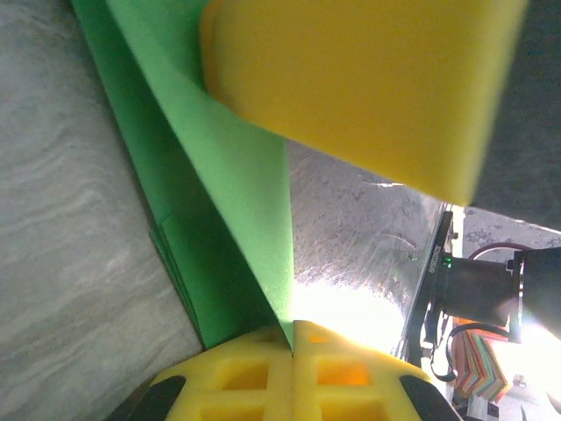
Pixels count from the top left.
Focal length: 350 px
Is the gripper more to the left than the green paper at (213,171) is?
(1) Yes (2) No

2

